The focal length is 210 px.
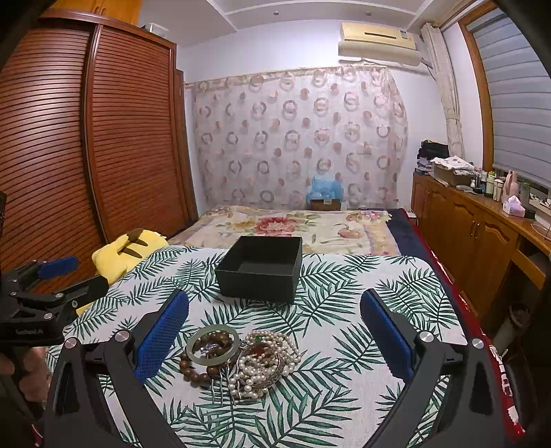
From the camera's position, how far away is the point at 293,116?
1927mm

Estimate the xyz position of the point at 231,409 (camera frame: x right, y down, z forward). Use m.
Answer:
(-0.047, 0.194, 0.168)

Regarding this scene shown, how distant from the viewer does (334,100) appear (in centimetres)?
177.2

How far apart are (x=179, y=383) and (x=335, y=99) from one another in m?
2.31

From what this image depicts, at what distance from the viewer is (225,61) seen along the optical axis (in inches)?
70.13

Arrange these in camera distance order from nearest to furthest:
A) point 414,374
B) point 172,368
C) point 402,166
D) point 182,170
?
point 414,374 < point 172,368 < point 182,170 < point 402,166

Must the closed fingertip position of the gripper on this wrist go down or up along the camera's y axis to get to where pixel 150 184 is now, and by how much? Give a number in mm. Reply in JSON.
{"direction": "up", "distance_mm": 322}

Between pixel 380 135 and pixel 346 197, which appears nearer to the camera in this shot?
pixel 380 135

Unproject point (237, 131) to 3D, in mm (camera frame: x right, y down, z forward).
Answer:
(-396, -1083, 2082)

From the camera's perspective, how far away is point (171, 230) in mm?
1308

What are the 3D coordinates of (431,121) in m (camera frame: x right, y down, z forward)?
(1.668, -1.179, 1.556)

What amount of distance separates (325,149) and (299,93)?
0.66 meters

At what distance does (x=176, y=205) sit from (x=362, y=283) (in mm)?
1337

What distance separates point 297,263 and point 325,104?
2.04 m

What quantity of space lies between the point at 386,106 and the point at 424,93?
0.54 metres

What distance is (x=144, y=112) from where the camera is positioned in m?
0.93

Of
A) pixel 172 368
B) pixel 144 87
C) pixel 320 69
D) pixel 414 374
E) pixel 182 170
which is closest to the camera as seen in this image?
pixel 414 374

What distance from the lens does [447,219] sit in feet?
4.14

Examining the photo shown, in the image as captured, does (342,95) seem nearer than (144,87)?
No

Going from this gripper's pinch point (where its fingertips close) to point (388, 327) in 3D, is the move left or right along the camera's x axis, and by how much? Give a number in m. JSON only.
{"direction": "right", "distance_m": 0.048}

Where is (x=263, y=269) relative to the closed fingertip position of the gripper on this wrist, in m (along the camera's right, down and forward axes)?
(-0.022, 0.037, 0.291)

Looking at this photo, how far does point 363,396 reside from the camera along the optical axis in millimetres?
167

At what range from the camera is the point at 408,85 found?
4.864 feet

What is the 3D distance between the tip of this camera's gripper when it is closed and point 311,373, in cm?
15.7

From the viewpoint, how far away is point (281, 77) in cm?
176.7

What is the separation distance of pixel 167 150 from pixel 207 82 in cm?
135.3

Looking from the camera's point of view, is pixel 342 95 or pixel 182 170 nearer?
pixel 182 170
